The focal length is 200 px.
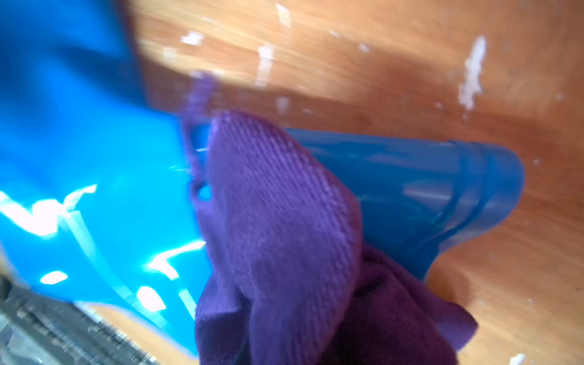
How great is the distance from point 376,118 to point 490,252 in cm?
8.7

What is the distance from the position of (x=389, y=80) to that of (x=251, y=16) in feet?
0.283

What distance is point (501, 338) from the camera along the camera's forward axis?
0.359 feet

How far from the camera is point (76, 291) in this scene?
0.133m

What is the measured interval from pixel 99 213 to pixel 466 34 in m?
0.202

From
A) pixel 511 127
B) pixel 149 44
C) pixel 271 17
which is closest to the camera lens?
pixel 511 127

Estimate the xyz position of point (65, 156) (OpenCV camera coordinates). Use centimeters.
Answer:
(-11.2, -1.1, 10.3)

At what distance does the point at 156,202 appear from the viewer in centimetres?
11.1

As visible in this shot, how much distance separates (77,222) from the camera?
11.2 cm

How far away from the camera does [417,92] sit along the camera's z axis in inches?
4.04

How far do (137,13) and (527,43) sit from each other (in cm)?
22.2

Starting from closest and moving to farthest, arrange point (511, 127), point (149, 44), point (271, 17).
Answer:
point (511, 127)
point (271, 17)
point (149, 44)

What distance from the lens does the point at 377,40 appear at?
0.104 meters

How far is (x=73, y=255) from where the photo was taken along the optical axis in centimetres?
12.0

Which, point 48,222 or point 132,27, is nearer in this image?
point 48,222

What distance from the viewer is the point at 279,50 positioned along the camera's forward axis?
119 millimetres

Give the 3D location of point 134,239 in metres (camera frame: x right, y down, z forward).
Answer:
(-0.087, 0.031, 0.115)

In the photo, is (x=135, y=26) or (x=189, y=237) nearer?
(x=189, y=237)

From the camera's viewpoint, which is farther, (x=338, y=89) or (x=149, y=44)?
(x=149, y=44)

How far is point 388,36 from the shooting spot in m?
0.102

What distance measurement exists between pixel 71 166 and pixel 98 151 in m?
0.013

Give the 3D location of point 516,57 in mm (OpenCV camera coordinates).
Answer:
(100, -51, 90)

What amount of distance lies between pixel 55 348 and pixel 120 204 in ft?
1.040
